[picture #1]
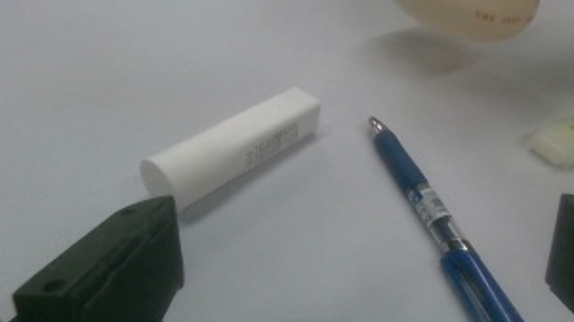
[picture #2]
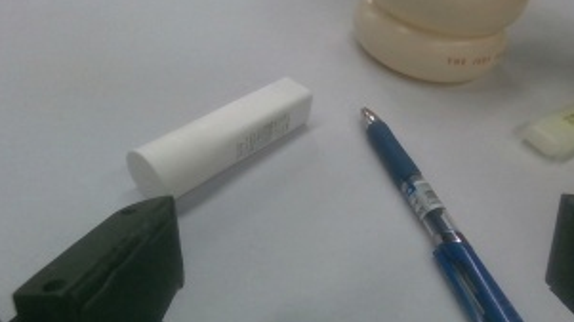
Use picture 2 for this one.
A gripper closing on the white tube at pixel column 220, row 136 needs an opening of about 2 centimeters.
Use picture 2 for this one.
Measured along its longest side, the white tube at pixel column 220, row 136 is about 9 centimeters.
